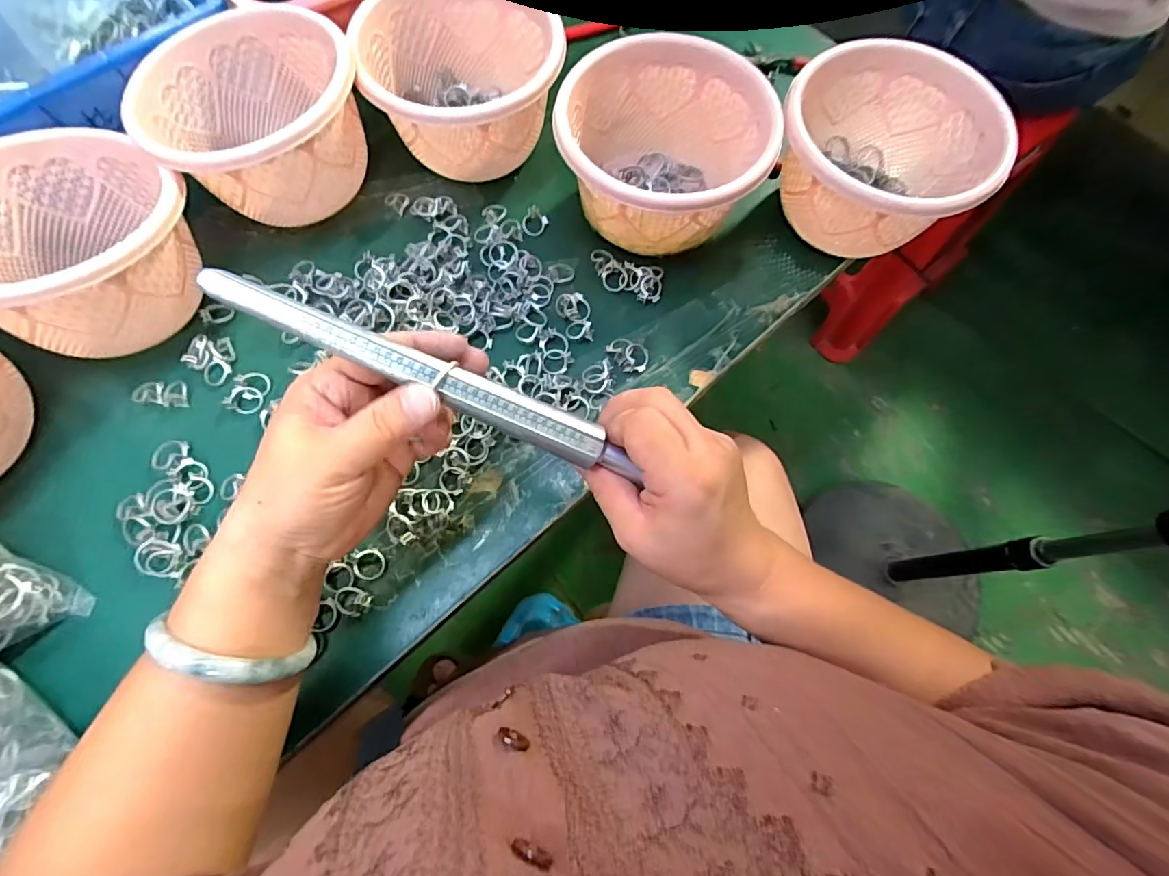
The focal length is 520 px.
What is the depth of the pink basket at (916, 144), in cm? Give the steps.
Endpoints: (784, 149), (1018, 149)
Actual size: about 17.0 cm
Size in the image = 1018 - 784 = 234 px
Distance = focal length * actual size / size in the image = 520 * 17.0 / 234 = 37.8 cm
